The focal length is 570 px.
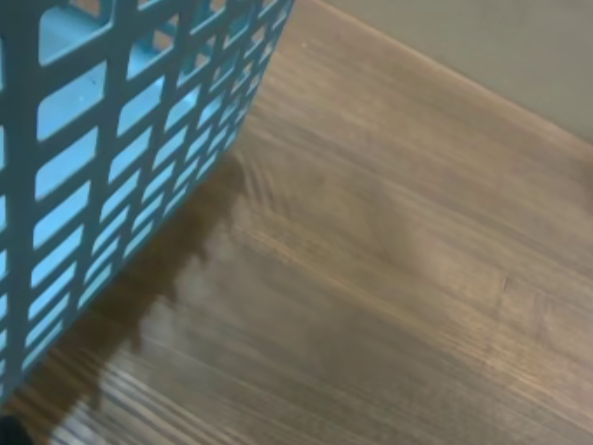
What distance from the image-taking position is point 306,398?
1.049 ft

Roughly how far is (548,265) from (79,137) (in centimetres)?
40.9

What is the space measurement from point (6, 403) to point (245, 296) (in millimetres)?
140

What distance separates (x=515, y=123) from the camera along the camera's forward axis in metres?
0.60

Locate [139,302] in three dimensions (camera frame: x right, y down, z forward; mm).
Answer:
(-90, 46, 330)

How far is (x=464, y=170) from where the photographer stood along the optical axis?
51.7cm

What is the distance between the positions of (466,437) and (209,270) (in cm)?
18.7

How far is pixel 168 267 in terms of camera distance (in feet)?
1.16

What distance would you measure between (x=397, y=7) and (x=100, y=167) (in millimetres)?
524

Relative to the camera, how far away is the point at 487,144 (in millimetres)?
560

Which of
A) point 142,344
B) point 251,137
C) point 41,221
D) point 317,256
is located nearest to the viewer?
point 41,221

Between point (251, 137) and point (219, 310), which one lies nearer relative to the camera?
point (219, 310)

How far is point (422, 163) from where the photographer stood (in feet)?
1.65

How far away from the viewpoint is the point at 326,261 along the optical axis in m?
0.39

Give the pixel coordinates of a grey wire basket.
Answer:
(34, 139)

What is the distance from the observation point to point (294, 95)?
51.7cm

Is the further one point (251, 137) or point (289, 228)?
point (251, 137)

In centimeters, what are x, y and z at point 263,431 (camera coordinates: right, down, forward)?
(-1.7, 11.1, 29.9)
